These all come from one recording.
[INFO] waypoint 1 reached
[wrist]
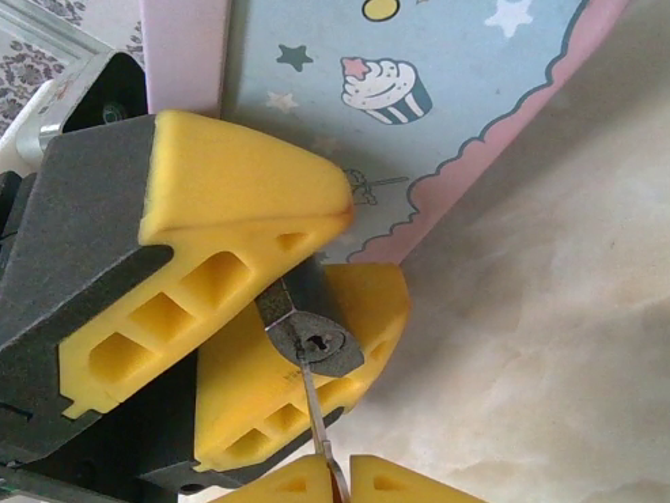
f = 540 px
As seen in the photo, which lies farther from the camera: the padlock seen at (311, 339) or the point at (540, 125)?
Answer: point at (540, 125)
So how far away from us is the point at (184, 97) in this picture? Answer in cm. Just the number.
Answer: 10.8
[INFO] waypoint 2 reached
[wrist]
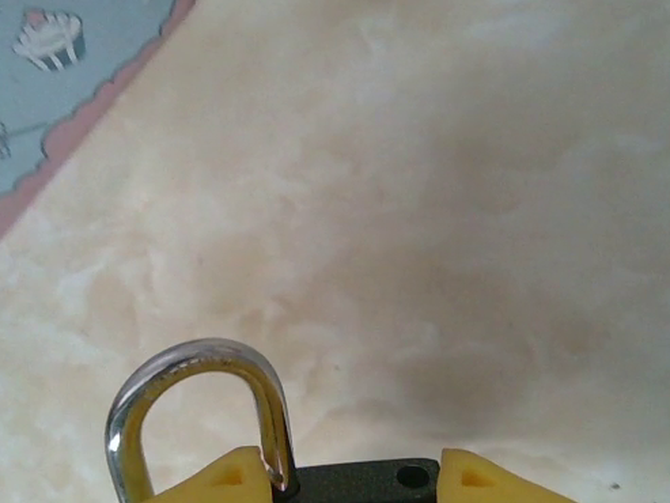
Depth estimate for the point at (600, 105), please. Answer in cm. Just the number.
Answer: 11.5
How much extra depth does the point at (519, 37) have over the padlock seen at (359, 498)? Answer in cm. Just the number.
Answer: 4.8
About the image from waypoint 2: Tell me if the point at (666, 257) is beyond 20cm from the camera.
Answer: no
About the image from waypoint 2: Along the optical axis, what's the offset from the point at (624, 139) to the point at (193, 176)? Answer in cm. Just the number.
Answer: 3.8
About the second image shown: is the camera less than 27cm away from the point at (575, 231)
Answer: yes
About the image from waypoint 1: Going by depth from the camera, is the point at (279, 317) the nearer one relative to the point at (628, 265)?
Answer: yes
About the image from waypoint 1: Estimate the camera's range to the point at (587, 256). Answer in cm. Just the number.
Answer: 14.2
